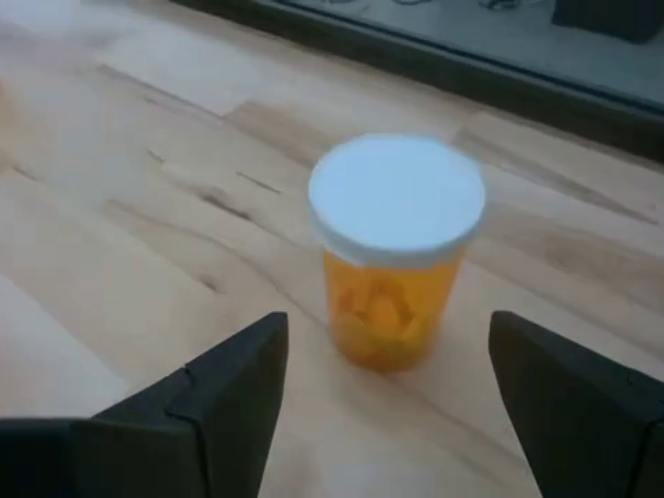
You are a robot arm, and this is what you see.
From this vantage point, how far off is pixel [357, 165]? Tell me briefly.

Roughly 12.1 centimeters.

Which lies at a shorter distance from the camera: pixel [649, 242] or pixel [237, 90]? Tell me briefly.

Pixel [649, 242] sits closer.

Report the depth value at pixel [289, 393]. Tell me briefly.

14.7 centimeters or so.

